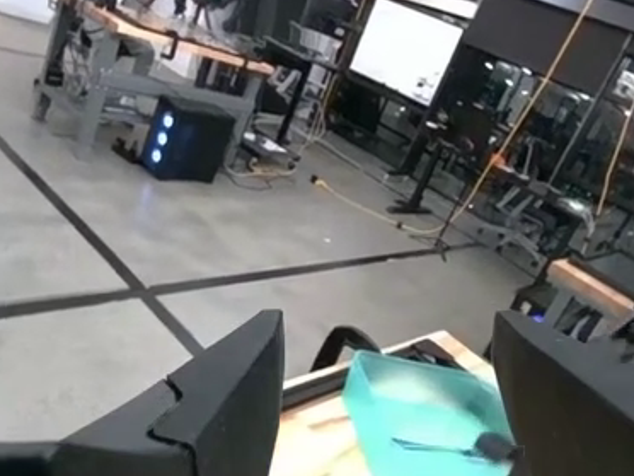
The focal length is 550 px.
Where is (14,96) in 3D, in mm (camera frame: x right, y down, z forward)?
(-2010, -942, 3738)

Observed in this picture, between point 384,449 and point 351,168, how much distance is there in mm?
4956

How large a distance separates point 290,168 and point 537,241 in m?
2.22

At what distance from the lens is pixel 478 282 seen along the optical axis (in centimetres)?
398.6

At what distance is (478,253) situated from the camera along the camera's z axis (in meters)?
4.61

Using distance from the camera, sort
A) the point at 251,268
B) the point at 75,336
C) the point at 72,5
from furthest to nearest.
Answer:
the point at 72,5, the point at 251,268, the point at 75,336

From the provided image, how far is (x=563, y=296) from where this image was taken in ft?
6.83

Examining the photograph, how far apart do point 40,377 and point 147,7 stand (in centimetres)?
238.7

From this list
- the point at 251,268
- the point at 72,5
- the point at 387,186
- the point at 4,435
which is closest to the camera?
the point at 4,435

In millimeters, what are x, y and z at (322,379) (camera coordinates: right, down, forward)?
(9, 193, 753)

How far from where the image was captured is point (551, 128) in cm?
422.9

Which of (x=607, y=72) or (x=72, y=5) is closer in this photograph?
(x=72, y=5)

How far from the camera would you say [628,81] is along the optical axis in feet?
13.05

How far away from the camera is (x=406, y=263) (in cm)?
375.4

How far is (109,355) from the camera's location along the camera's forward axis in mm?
1884

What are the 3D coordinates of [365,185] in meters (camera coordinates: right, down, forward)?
(0.461, -0.493, 5.161)

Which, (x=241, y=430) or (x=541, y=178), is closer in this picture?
(x=241, y=430)

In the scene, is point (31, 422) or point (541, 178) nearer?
point (31, 422)

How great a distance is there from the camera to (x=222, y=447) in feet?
0.21

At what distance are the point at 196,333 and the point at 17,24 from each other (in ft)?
15.06

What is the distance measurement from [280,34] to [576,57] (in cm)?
227.4

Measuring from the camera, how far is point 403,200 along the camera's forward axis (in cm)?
514.4

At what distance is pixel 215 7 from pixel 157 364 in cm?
241.8
